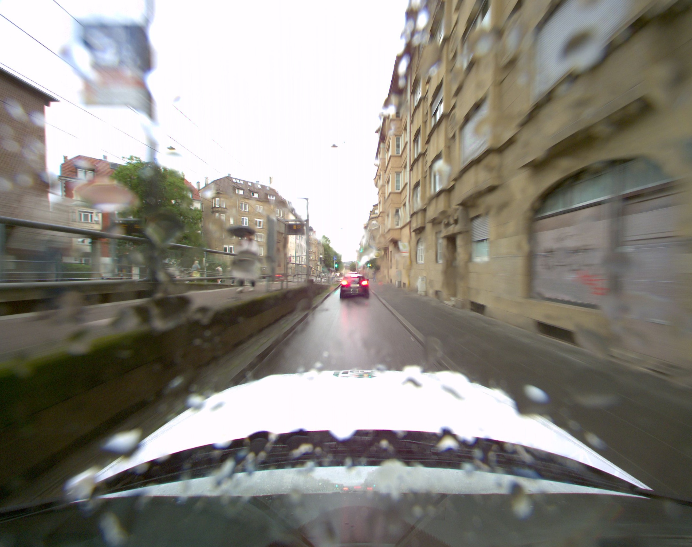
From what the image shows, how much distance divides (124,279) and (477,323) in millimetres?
7405

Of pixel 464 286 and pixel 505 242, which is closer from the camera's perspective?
pixel 505 242

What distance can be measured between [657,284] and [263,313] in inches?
278

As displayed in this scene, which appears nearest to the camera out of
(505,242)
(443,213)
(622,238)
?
(622,238)

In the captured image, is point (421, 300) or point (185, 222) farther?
point (185, 222)

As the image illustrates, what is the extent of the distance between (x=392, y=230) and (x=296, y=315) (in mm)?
16539

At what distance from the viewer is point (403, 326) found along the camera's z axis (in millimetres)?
7123

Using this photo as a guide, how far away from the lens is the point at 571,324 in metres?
5.01

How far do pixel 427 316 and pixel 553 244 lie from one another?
373cm

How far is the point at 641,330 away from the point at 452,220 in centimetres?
719

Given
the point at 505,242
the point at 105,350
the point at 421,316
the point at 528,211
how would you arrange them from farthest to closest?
the point at 421,316, the point at 505,242, the point at 528,211, the point at 105,350

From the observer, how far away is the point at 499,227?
7473 mm

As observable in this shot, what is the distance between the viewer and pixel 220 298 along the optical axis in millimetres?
5664

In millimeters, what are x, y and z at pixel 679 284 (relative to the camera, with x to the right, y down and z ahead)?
(4228, 157, 3335)

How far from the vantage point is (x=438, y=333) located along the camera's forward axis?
19.3 ft

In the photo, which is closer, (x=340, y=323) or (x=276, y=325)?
(x=276, y=325)

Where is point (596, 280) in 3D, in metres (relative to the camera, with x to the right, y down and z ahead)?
(4.47, 0.16, 4.72)

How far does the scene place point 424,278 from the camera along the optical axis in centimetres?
1513

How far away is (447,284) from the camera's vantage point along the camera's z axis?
37.3 ft

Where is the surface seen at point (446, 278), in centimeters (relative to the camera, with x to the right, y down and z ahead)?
(420, 29, 1137)

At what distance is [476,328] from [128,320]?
6.75m

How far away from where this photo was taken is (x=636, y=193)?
13.3ft

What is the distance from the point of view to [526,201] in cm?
630
